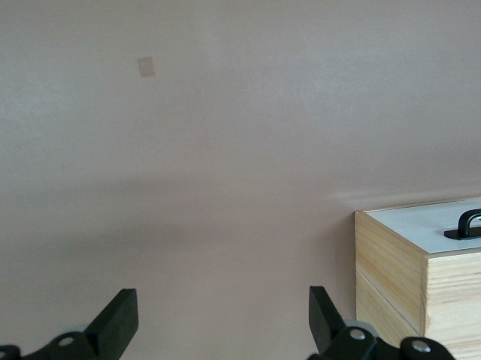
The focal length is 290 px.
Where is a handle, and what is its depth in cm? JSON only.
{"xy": [464, 232], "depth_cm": 39.7}
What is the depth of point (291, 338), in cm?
59.8
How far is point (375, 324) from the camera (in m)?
0.506
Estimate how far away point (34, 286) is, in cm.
53.6
